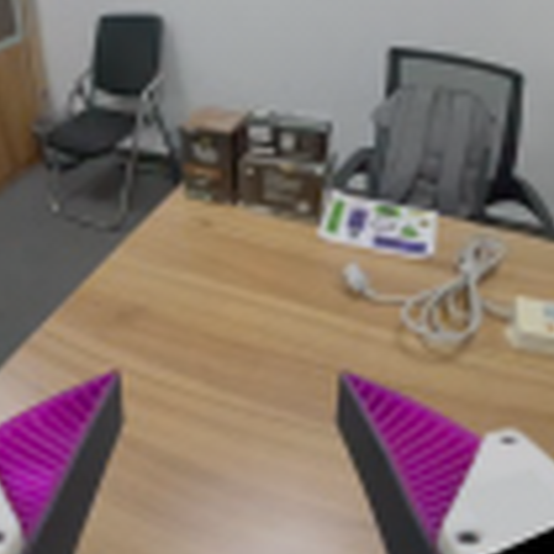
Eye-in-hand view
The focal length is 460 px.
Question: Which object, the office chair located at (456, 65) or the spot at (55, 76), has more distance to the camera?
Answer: the spot at (55, 76)

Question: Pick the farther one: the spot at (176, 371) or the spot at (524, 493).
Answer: the spot at (176, 371)

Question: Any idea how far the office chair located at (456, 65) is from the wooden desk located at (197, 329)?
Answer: 40.5 in

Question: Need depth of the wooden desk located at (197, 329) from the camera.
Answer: 23.6 in

